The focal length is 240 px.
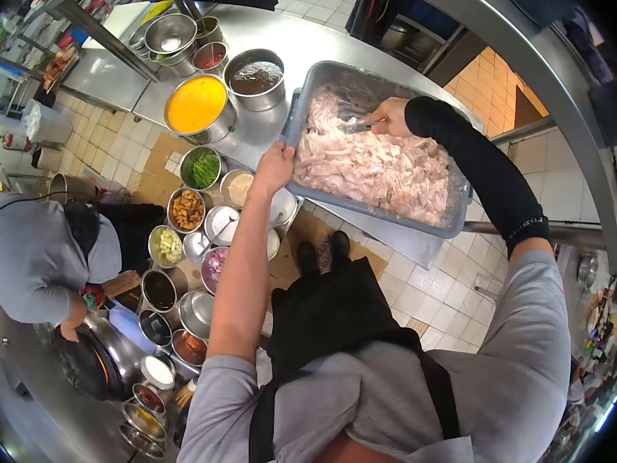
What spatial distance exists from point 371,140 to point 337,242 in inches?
36.15

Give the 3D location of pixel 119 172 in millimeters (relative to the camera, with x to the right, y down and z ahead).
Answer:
(-1489, -472, 1393)

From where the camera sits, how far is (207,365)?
27.4cm

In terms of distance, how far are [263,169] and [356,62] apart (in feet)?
1.756

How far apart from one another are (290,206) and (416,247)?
0.411m

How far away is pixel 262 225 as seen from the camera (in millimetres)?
418

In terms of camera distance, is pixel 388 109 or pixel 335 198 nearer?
pixel 388 109

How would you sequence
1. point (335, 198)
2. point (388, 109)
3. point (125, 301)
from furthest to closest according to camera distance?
point (125, 301), point (335, 198), point (388, 109)

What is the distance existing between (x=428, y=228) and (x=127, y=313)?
3.808 ft

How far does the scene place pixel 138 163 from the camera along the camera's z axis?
4.632 ft

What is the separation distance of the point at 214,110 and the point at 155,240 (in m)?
0.501

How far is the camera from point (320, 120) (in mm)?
534

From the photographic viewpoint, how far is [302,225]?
1.506 meters

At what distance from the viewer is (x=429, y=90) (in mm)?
627

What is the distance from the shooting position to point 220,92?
1.720 feet

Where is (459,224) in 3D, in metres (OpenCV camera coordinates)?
(0.396, -0.019, 0.531)

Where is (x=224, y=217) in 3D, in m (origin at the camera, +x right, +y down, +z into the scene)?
(-0.262, -0.043, 0.705)

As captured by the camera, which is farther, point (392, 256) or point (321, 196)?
point (392, 256)

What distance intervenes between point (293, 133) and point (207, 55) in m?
0.462

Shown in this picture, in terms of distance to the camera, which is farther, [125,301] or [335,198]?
[125,301]

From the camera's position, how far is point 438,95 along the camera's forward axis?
0.626m

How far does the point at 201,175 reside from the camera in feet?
2.328

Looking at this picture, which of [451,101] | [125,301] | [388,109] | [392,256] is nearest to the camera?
[388,109]
